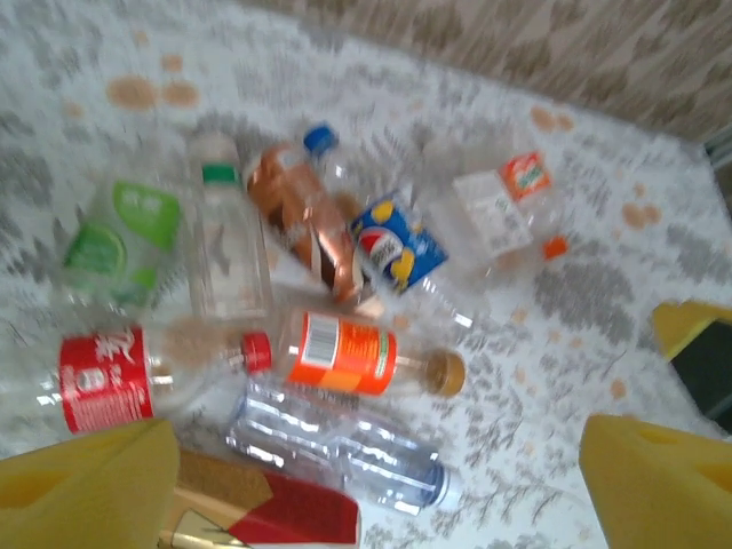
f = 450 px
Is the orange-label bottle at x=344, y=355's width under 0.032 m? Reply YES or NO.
NO
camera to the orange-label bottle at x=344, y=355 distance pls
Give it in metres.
Maybe 0.321 m.
